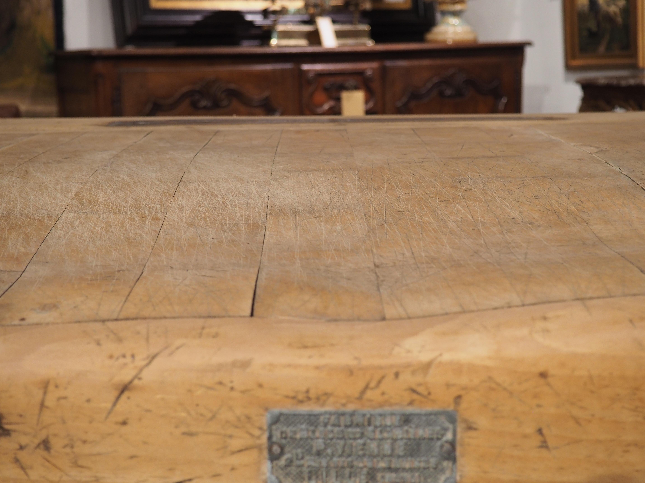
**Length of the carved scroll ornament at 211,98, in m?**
About 0.540 m.

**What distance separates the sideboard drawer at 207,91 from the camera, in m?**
About 3.961 m.

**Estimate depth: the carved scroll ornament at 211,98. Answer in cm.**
About 397.0 cm.

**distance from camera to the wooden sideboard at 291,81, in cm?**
About 402.0 cm.

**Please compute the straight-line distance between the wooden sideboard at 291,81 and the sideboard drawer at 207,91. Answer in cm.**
About 34.9 cm.

